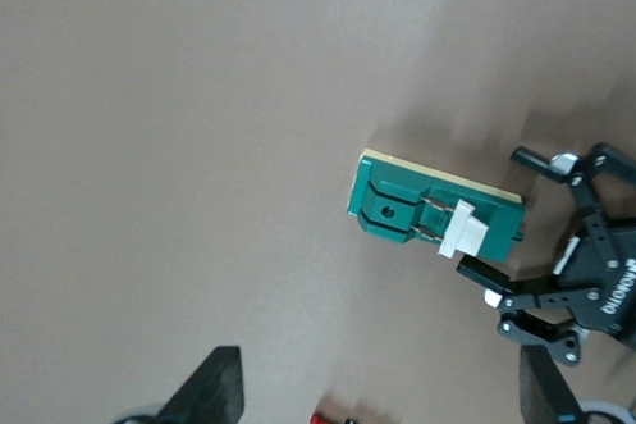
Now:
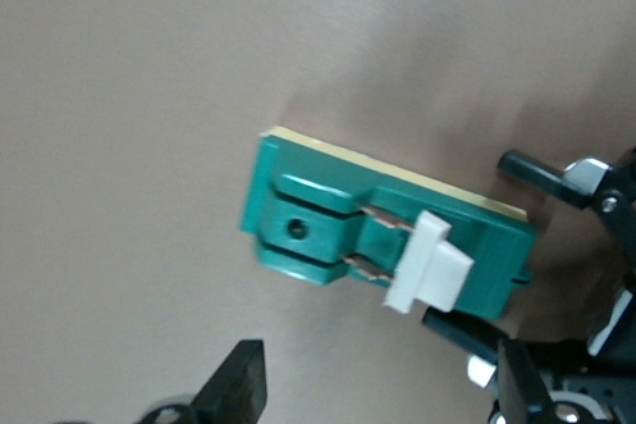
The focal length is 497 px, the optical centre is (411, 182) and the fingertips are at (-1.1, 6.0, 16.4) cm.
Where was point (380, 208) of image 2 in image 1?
[434, 198]
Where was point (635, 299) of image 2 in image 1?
[580, 241]
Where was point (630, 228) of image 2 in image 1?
[585, 196]
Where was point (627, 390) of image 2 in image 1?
[575, 295]
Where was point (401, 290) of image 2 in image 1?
[448, 245]
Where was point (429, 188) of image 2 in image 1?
[462, 185]
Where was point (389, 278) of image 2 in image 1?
[441, 238]
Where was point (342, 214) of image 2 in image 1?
[413, 203]
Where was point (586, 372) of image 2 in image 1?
[553, 291]
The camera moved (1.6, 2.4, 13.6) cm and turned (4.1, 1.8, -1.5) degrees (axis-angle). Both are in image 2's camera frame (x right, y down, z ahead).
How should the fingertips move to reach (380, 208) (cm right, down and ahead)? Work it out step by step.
Same point in image 1: (434, 198)
Lens distortion: small
With the camera's turn undone = (434, 198) rotated by (-4.1, -1.8, 1.5) degrees = (418, 234)
Shift in x = 418 - 380 = 38 px
Pixels from centre = 418 - 411 = 7 px
Depth = (focal length · move right - pixels from centre · move ahead) / shift = (497 · 1.6 - 7 · 13.6) / 38 = (795.2 - 95.2) / 38 = 700 / 38 = 18.4 cm
Right of the camera = (x - centre x) · depth / focal length = (380 - 411) · 18.4 / 497 = -1.1 cm
Down from the camera = (y - centre y) · depth / focal length = (208 - 182) · 18.4 / 497 = 1.0 cm
Offset = (right, down, depth) - fingertips = (-1.1, 1.0, 18.4) - (-1.1, 6.0, 16.4) = (0.0, -5.0, 2.0) cm
Is that point where the fingertips would close? no
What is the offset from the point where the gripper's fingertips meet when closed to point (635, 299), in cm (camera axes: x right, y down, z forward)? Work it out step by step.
Same point in image 1: (580, 241)
Lens distortion: small
With the camera's turn undone = (580, 241) rotated by (-4.1, -1.8, 1.5) degrees = (563, 281)
Shift in x = 563 - 635 = -72 px
Pixels from centre = 563 - 411 = 152 px
Depth = (focal length · move right - pixels from centre · move ahead) / shift = (497 · 1.6 - 152 · 13.6) / (-72) = (795.2 - 2067.2) / (-72) = -1272 / (-72) = 17.7 cm
Right of the camera = (x - centre x) · depth / focal length = (635 - 411) · 17.7 / 497 = 8.0 cm
Down from the camera = (y - centre y) · depth / focal length = (299 - 182) · 17.7 / 497 = 4.2 cm
Offset = (right, down, depth) - fingertips = (8.0, 4.2, 17.7) - (-1.1, 6.0, 16.4) = (9.1, -1.8, 1.3) cm
Is that point where the fingertips would close? no
